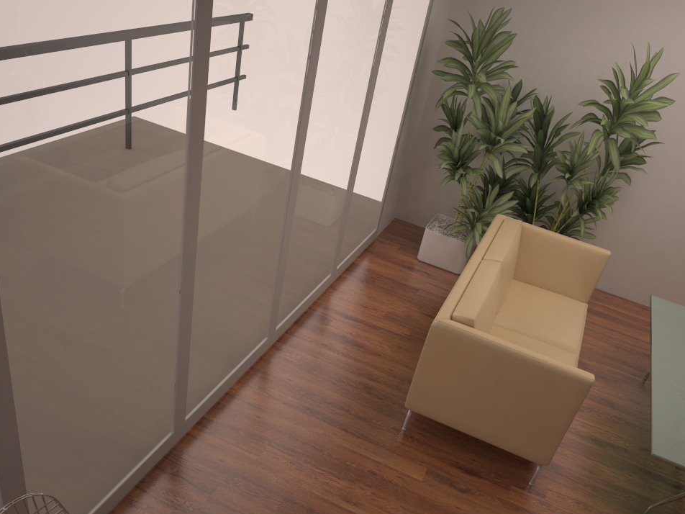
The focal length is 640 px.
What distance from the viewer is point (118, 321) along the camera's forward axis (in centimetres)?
242

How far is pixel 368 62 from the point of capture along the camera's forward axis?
160 inches

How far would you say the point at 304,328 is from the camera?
4444mm

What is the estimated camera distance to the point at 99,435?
2.56 meters

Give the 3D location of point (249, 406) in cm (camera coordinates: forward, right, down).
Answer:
(365, -55, 87)

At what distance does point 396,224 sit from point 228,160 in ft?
11.8

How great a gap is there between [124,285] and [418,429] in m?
2.09

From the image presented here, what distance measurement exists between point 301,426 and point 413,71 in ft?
9.73

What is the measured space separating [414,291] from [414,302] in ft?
0.54

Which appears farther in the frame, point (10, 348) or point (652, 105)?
point (652, 105)

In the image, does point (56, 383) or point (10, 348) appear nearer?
point (10, 348)

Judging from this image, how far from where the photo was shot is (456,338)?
334cm

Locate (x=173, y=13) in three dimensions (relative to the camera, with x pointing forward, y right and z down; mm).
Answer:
(2156, -552, -789)

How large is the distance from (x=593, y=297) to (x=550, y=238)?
1345mm

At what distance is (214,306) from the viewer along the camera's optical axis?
10.4ft

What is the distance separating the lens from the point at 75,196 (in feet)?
6.52

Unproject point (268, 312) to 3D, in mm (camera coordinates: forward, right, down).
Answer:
(3921, -462, 346)

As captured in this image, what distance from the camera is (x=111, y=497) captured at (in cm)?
281

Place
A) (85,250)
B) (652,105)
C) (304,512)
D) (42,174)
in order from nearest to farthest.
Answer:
1. (42,174)
2. (85,250)
3. (304,512)
4. (652,105)

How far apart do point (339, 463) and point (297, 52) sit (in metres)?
2.12

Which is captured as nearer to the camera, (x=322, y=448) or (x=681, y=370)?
(x=322, y=448)

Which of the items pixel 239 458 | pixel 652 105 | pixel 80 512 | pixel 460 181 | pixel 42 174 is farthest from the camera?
pixel 460 181

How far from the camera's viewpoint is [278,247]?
3710 mm
